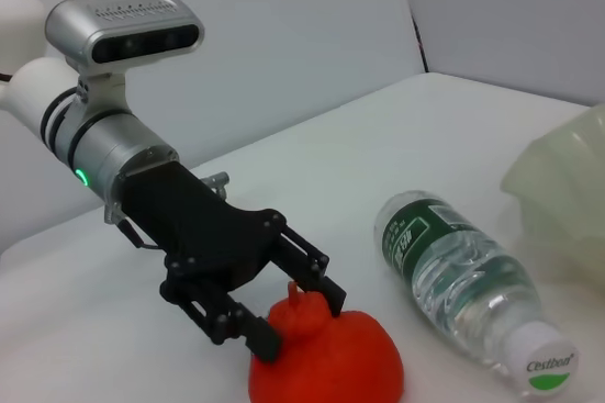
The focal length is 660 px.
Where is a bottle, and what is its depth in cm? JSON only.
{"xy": [473, 290], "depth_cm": 35.7}
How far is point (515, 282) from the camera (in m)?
0.353
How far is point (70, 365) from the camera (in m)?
0.512
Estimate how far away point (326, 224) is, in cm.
59.3
